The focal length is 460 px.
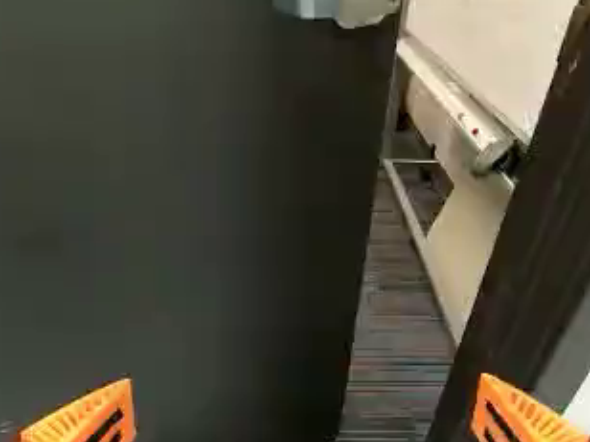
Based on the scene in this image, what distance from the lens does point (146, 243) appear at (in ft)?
2.116

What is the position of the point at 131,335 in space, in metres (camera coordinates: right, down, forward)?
(-0.260, 0.184, 0.708)

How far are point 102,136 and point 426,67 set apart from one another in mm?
1405

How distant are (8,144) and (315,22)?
383 millimetres

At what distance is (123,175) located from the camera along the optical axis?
59.0 cm

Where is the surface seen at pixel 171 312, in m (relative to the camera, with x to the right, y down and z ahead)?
(-0.197, 0.148, 0.717)

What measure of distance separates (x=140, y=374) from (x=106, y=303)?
6.48 inches

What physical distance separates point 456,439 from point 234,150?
0.449 meters

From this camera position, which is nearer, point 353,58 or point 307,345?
point 353,58

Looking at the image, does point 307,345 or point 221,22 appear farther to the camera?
point 307,345

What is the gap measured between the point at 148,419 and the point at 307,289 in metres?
0.382

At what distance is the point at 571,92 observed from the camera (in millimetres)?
320

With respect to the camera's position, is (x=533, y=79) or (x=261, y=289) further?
(x=533, y=79)

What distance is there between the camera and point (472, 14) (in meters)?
1.397

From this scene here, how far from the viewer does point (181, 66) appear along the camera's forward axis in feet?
1.830

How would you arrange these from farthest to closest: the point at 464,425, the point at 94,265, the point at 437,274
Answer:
the point at 437,274 > the point at 94,265 > the point at 464,425

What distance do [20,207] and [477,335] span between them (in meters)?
0.539

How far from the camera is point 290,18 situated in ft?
1.916

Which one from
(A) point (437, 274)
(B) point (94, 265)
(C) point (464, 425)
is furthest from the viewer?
(A) point (437, 274)

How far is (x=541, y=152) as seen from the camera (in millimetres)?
350

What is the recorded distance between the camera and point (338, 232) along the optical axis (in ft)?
2.558

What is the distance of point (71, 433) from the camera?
130 millimetres

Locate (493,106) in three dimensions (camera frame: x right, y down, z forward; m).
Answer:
(0.504, -0.285, 1.217)
